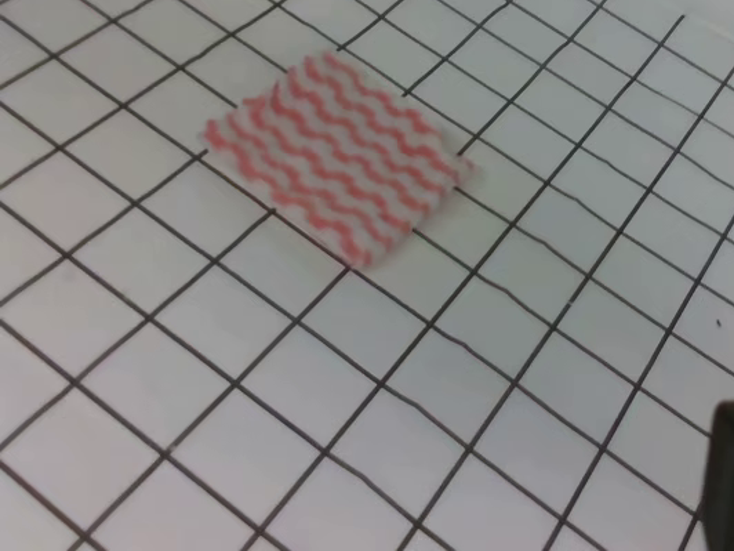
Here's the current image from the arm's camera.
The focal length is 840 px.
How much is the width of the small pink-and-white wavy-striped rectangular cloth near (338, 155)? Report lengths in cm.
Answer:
That'd be about 10.6 cm.
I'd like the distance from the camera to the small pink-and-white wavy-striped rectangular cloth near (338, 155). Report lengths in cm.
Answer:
Maybe 41.9 cm.
